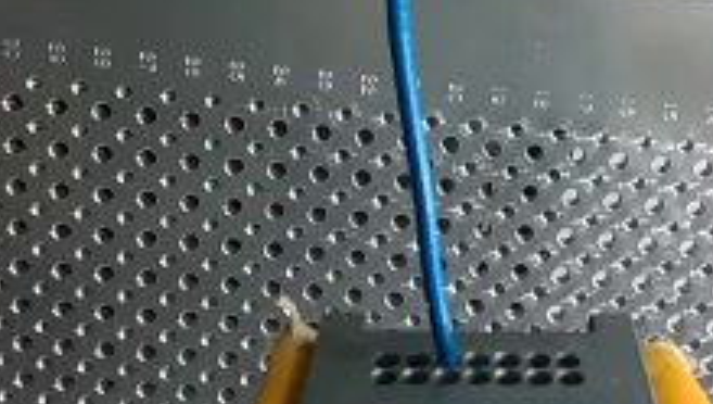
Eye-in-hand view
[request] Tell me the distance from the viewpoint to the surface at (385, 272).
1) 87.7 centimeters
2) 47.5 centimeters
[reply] 2
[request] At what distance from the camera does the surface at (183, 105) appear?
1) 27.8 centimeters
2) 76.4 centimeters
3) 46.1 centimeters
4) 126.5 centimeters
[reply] 3
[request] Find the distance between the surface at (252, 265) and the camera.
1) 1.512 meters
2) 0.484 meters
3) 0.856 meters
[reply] 2
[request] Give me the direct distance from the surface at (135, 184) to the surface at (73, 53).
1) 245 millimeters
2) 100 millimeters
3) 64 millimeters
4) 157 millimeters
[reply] 3
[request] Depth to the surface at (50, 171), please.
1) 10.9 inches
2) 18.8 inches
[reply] 2
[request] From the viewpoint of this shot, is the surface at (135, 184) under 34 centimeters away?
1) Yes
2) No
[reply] 2
